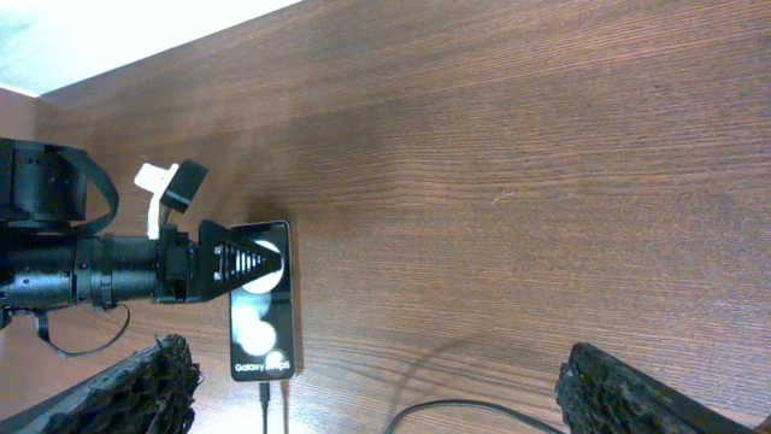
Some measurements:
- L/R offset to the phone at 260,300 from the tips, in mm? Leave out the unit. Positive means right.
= -134
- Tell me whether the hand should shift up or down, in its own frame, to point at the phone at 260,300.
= down
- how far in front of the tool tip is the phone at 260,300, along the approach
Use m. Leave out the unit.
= 0.275
